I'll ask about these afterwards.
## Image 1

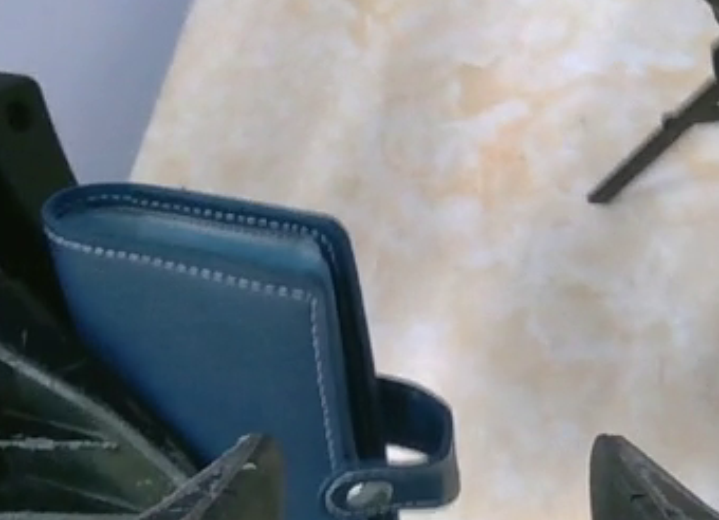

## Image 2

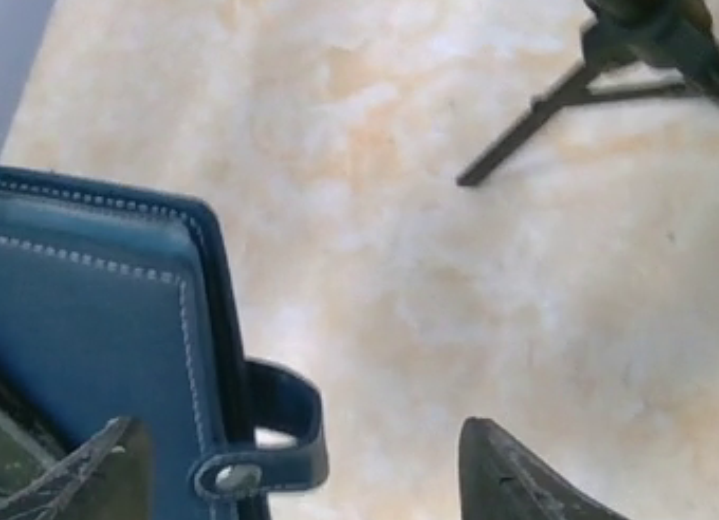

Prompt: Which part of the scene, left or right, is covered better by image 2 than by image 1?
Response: right

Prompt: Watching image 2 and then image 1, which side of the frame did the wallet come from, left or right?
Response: left

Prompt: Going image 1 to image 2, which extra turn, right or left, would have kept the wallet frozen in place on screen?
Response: left

